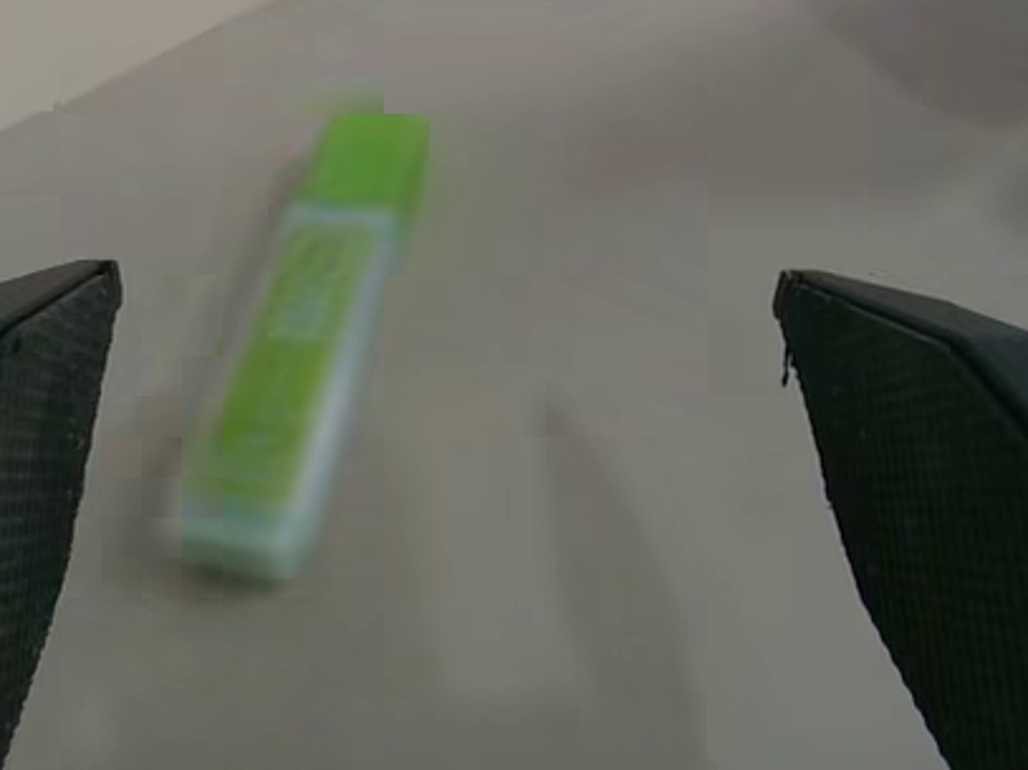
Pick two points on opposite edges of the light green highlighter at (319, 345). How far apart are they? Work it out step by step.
Real size: about 2.1 cm
Endpoints: (251, 321), (361, 360)
Size in pixels = sqrt((361 - 251)^2 + (360 - 321)^2) = 117 px
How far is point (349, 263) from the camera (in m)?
0.188
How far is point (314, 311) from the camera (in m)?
0.180
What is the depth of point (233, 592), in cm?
14.7
